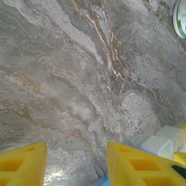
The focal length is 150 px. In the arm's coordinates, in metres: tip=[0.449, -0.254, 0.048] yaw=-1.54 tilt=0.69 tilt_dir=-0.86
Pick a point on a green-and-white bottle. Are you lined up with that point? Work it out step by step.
Green-and-white bottle: at (185, 17)
Where the gripper would land if it went straight down: (56, 137)
Gap right in the image ≈ 0.159 m
Gap up in the image ≈ 0.121 m
Image right, in the arm's axes = (cos(yaw), sin(yaw)) = (cos(-1.54), sin(-1.54)) = (0.031, -1.000)
Image up, in the arm's axes = (-sin(yaw), cos(yaw)) = (1.000, 0.031)
Move = gap right · image right + gap up · image up = 0.159 · (0.031, -1.000) + 0.121 · (1.000, 0.031) = (0.126, -0.155) m
New position = tip + move = (0.449, -0.254) + (0.126, -0.155) = (0.575, -0.409) m
Length of the move = √(0.126² + (-0.155)²) = 0.200 m
Lined up (within 0.02 m)? 0.200 ≥ 0.02, so no
